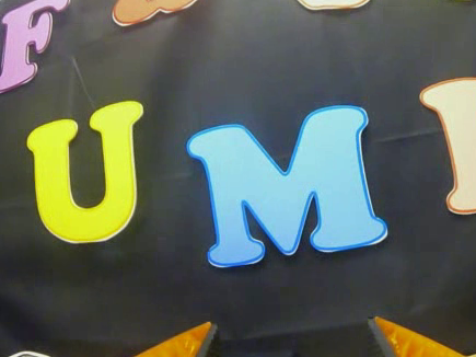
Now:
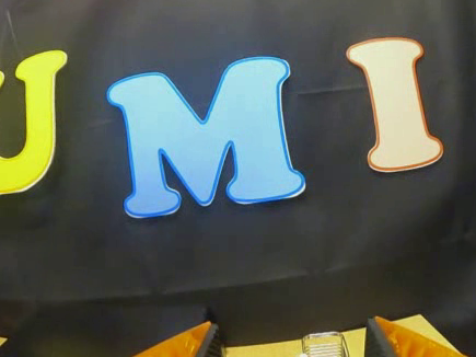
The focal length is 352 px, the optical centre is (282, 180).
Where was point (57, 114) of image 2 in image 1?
[137, 166]
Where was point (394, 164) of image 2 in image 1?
[472, 206]
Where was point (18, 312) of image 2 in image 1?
[98, 354]
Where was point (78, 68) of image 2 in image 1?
[154, 119]
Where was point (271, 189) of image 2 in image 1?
[355, 237]
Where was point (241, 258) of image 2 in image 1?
[326, 304]
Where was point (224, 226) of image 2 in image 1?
[309, 273]
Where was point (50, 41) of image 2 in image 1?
[123, 91]
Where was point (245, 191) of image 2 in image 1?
[329, 239]
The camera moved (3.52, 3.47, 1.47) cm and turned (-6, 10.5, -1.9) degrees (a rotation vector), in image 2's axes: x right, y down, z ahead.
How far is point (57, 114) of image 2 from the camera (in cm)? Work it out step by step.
Same point in image 1: (137, 166)
Lens distortion: too large to triangulate
Estimated depth ≈ 59.0 cm
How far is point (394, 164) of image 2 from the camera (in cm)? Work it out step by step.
Same point in image 1: (472, 206)
Lens distortion: too large to triangulate
Estimated depth ≈ 66.3 cm
